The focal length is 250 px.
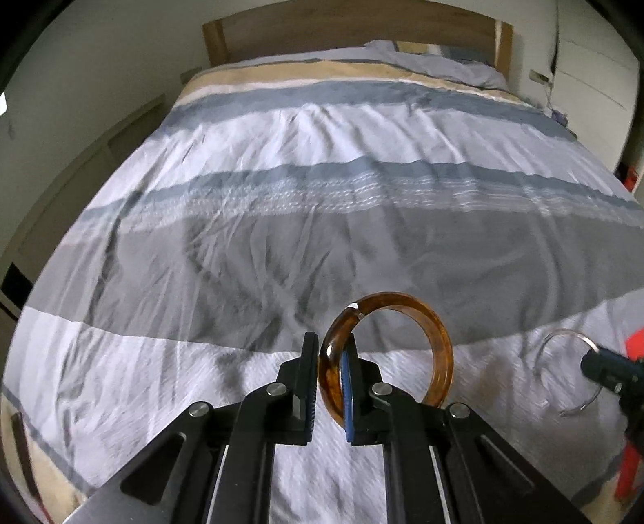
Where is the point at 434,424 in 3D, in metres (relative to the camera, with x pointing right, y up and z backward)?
(0.033, -0.048, -0.058)

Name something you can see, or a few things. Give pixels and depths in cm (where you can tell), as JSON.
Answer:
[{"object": "bed", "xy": [282, 225], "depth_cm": 26.4}, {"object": "thin silver bangle", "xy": [568, 344]}]

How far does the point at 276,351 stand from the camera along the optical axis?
0.592 ft

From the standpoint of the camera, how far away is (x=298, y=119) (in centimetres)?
47.8

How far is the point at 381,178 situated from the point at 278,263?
0.562 ft

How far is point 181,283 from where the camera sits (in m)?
0.22

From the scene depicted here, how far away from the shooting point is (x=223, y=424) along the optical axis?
0.198ft

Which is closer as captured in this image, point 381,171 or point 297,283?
point 297,283

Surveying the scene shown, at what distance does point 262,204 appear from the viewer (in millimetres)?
291

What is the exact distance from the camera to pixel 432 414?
0.207 feet

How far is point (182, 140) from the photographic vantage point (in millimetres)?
524

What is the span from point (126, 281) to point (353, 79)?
92.6 centimetres

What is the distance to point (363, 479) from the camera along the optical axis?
11.5 cm

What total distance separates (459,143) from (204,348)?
0.49m

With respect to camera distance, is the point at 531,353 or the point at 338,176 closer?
the point at 531,353

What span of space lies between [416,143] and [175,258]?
0.40 meters

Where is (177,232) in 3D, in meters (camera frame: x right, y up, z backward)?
(-0.179, 0.039, -0.274)
